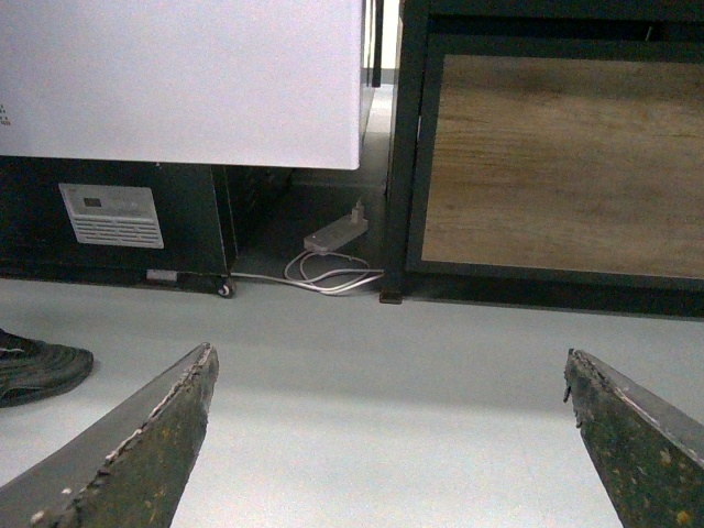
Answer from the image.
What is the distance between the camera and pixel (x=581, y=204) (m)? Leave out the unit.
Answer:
0.837
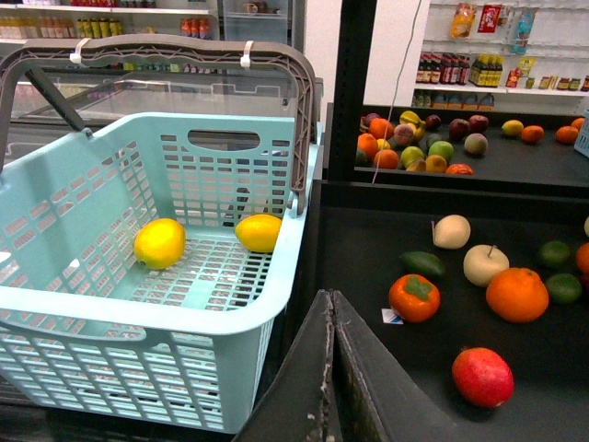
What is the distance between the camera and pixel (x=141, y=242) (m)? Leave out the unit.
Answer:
0.483
